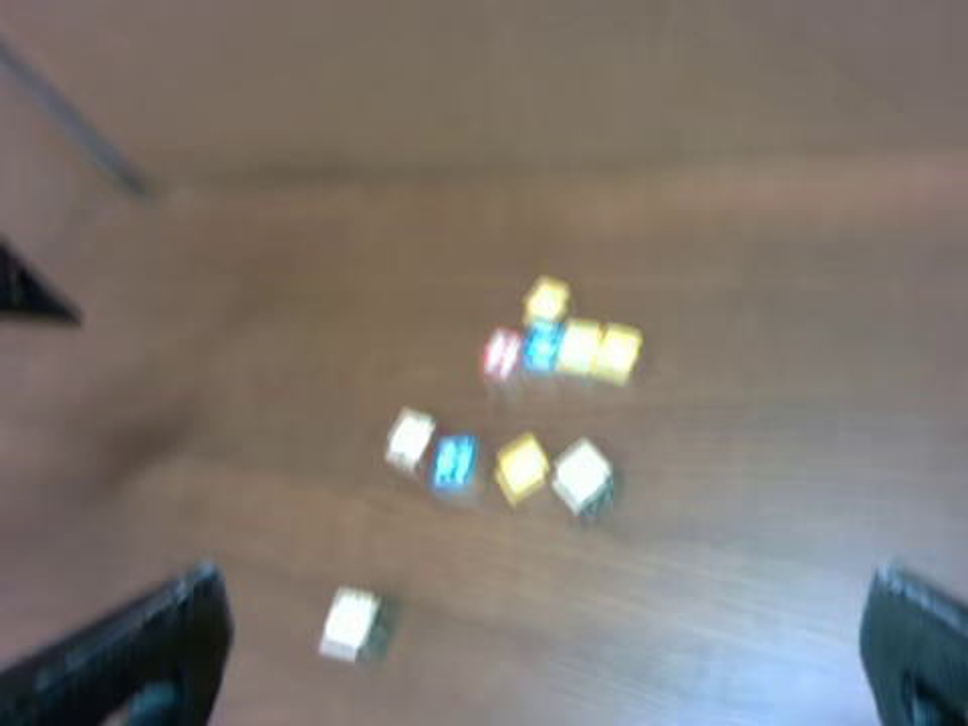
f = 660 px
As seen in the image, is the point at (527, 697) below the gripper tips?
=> Yes.
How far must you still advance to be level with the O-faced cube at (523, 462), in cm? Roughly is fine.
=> 32 cm ahead.
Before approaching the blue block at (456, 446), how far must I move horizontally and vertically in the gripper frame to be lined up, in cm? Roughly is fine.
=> Move 7 cm left and 19 cm down.
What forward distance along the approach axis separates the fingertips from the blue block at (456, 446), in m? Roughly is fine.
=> Still 0.35 m.
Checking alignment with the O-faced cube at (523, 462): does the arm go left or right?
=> I'd say left.
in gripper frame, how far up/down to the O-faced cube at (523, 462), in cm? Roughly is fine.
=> Move the gripper 19 cm down.
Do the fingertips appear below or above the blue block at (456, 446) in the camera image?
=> The fingertips appear below the blue block at (456, 446) in the camera image.
